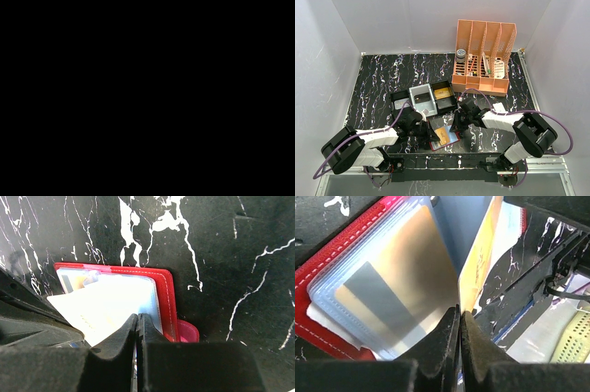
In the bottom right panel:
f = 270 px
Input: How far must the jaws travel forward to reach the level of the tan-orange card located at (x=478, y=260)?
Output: 0.016 m.
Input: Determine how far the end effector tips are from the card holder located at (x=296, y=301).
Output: 0.079 m.
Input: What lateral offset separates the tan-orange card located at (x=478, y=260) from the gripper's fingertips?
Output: 0.010 m to the right.
